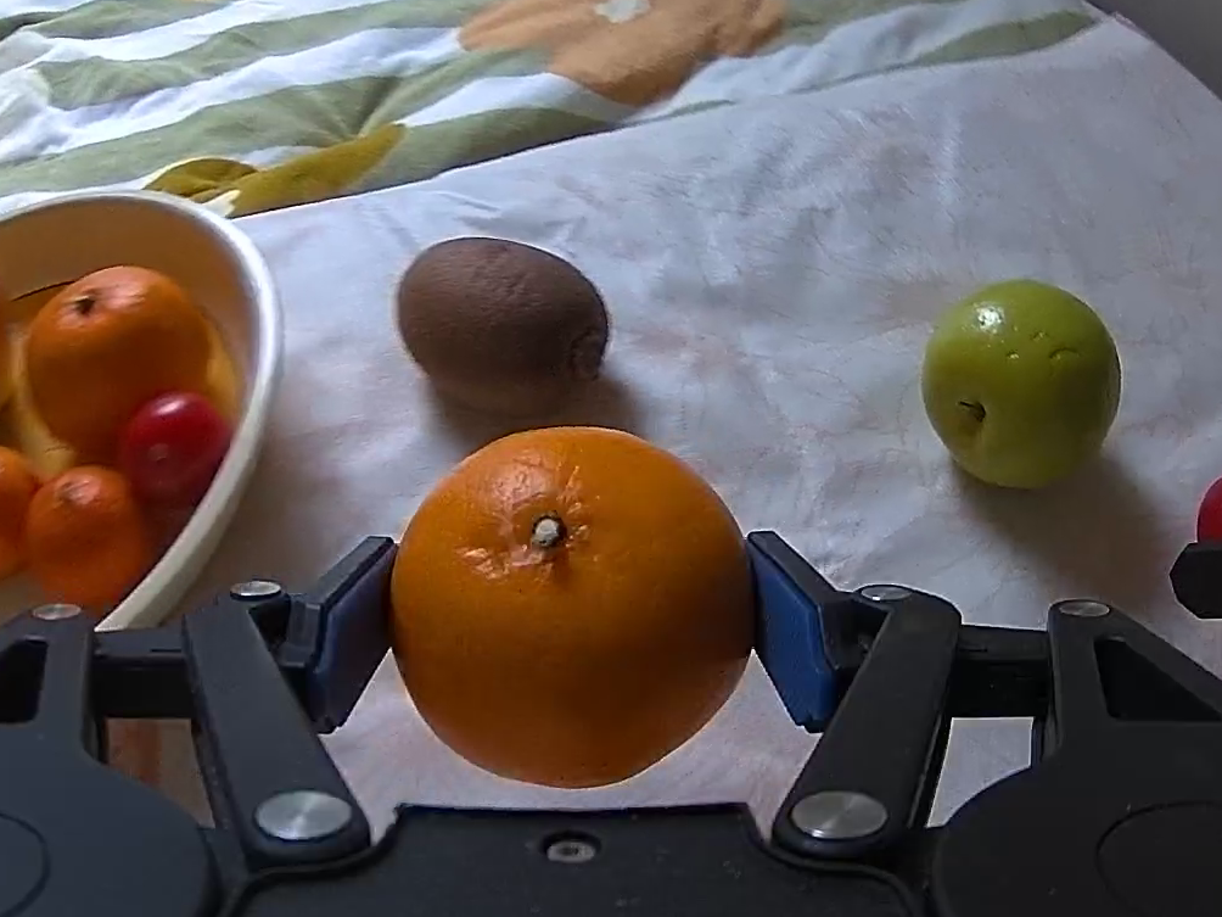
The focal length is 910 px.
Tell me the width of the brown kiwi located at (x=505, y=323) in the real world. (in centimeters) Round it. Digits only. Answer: 6
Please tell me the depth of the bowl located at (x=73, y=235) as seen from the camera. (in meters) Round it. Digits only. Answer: 0.29
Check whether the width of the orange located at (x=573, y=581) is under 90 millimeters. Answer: Yes.
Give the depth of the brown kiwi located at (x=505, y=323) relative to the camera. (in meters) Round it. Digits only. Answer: 0.24
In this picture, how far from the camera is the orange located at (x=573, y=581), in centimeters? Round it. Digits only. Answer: 12
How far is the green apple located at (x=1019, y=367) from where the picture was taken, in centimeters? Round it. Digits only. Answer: 20
